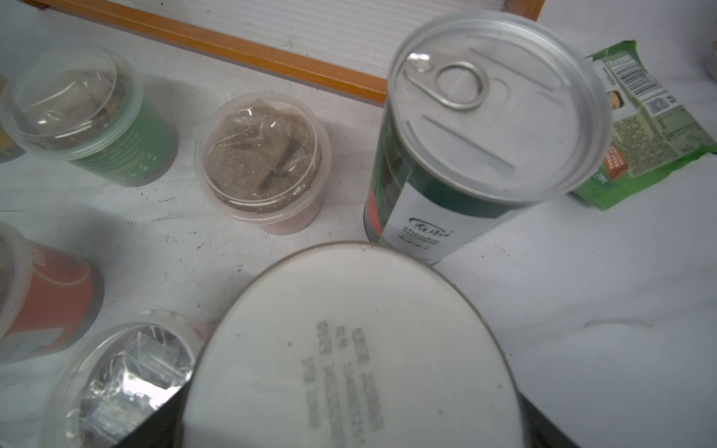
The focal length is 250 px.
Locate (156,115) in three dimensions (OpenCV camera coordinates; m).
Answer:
(-0.148, -0.077, 0.191)

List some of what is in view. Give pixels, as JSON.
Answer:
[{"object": "white-lidded jar", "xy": [349, 329]}]

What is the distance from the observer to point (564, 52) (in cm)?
9.0

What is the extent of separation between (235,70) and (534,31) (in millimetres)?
255

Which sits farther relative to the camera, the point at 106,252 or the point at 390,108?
the point at 106,252

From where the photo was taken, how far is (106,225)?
19.9cm

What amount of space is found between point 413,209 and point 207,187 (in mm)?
121

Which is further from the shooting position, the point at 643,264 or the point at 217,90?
the point at 217,90

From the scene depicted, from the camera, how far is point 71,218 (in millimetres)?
201

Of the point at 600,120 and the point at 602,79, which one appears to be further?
the point at 602,79

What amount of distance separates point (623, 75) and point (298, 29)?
312mm

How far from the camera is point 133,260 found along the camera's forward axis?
0.191 metres

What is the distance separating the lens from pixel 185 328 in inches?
4.64

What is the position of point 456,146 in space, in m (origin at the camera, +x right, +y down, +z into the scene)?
(0.035, -0.024, 0.083)

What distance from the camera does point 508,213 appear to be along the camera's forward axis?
0.285 ft

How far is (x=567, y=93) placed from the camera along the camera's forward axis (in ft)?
0.287

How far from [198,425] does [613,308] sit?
25.6cm

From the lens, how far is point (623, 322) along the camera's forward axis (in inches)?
6.97
